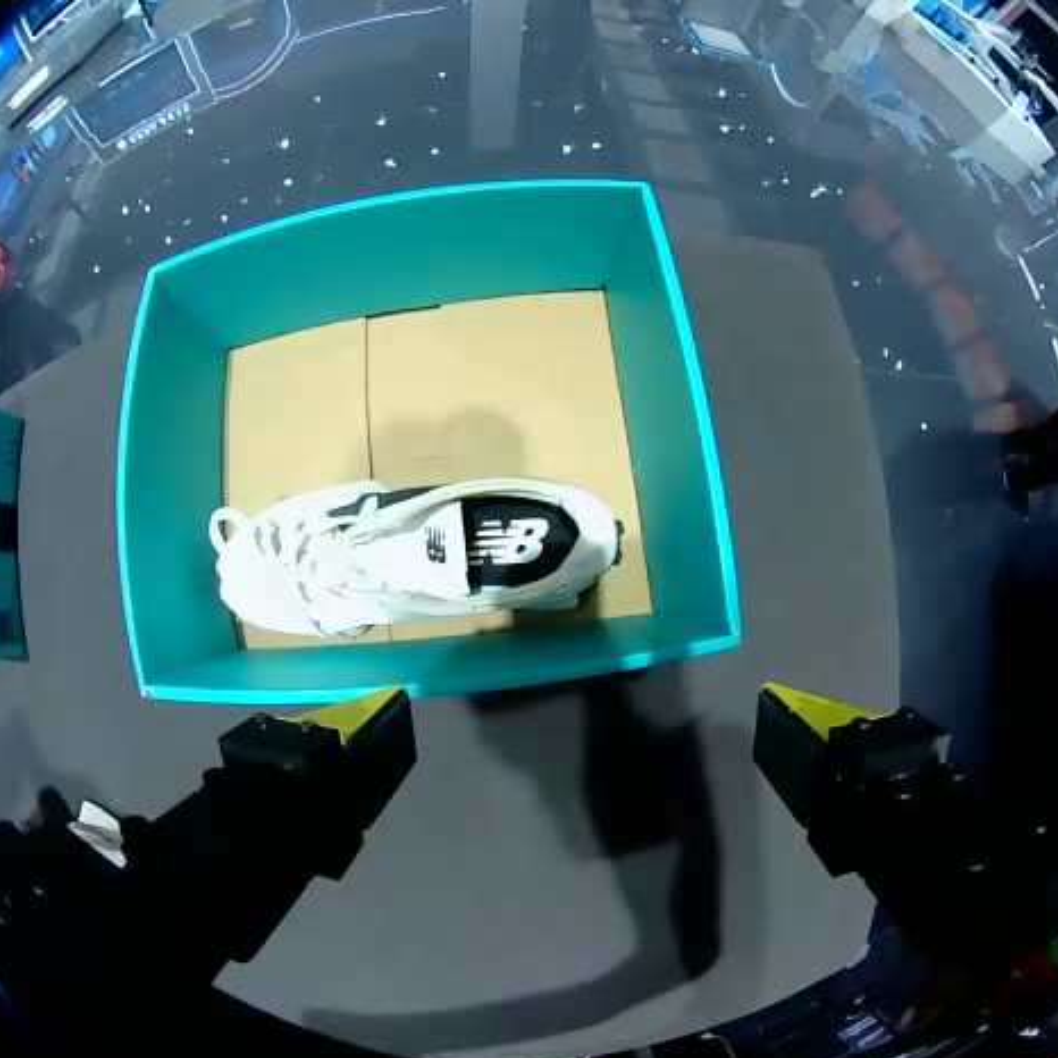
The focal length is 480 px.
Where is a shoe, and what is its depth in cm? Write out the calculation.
Position in the image: (350, 557)
Opposite edges: (410, 491), (426, 617)
Apparent span = sqrt((426 - 410)**2 + (617 - 491)**2) = 127 px
Actual span ~ 7.5 cm
Depth = focal length * actual span / apparent span = 480 * 7.5 / 127 = 28.3 cm
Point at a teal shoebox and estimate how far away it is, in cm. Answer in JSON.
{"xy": [405, 250], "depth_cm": 29.1}
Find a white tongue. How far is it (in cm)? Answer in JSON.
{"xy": [425, 557], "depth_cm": 26.2}
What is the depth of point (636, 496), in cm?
38.6
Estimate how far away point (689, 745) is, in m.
0.382
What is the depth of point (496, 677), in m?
0.229
